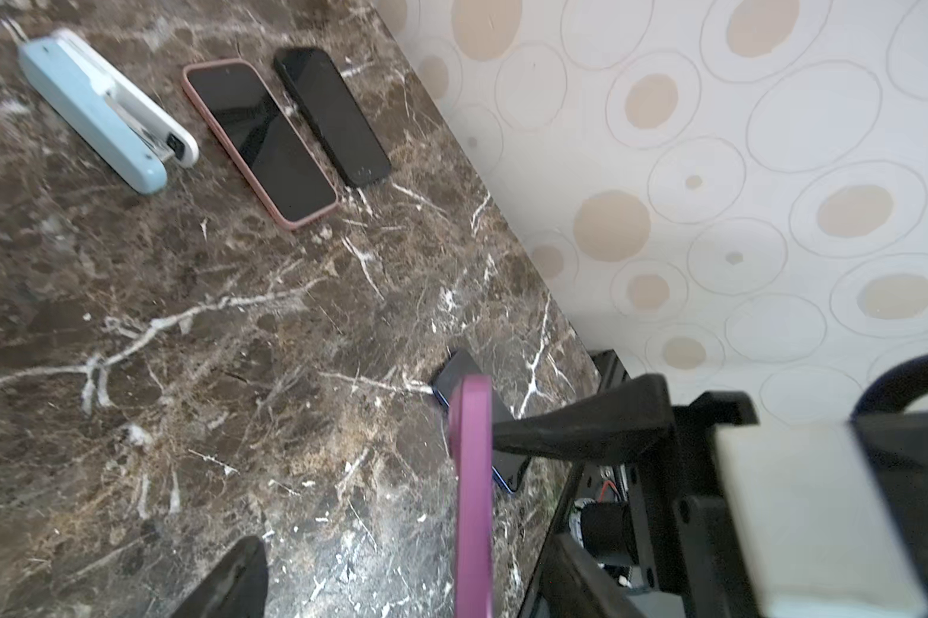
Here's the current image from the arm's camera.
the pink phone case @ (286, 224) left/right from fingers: left by 10 cm
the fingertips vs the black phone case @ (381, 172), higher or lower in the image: lower
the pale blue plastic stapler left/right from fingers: left by 19 cm
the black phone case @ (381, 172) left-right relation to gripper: left
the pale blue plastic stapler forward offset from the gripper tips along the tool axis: 24 cm
